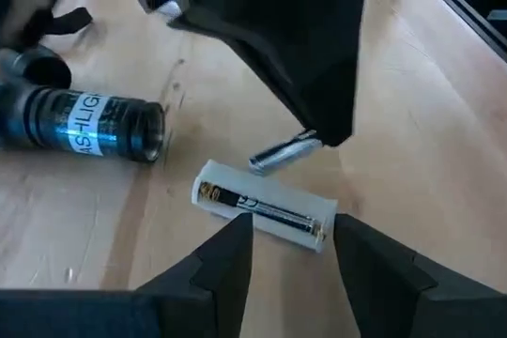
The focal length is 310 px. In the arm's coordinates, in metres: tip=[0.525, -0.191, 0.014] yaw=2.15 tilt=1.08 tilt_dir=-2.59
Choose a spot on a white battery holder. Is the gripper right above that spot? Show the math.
White battery holder: at (261, 208)
Going straight down, the gripper lands at: (294, 224)
Offset right in the picture: about -0.012 m
Offset up in the picture: about 0.005 m
Picture right, in the arm's axes = (cos(yaw), sin(yaw)) = (cos(2.15), sin(2.15)) = (-0.547, 0.837)
Picture up, in the arm's axes = (-sin(yaw), cos(yaw)) = (-0.837, -0.547)
Move = offset right * picture right + offset up * picture up = -0.012 * (-0.547, 0.837) + 0.005 * (-0.837, -0.547) = (0.002, -0.013) m
New position = tip + move = (0.525, -0.191) + (0.002, -0.013) = (0.527, -0.204) m
Length of the move = sqrt(0.002^2 + (-0.013)^2) = 0.013 m
Lined up (within 0.02 m)? 0.013 < 0.02, so yes
